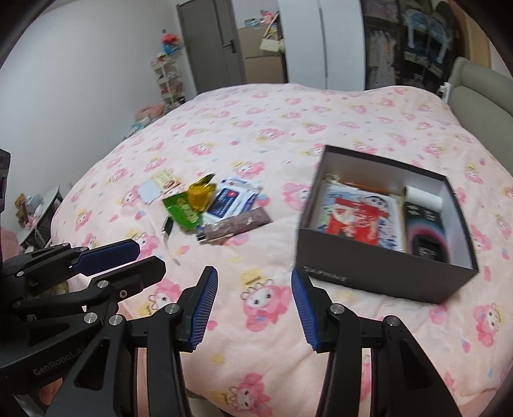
If you removed whichever of the blue-white wipes pack or the cartoon packet seen at (359, 215) is further left in the image, which would remain?
The cartoon packet.
In a pixel editor, which arrow, left or right, would you hold to drag a marker placed on the cartoon packet seen at (359, 215) over to the blue-white wipes pack?
Left.
Would cropping away the right half of the photo leave the part of the dark open box seen at (369, 270) in it?
No.
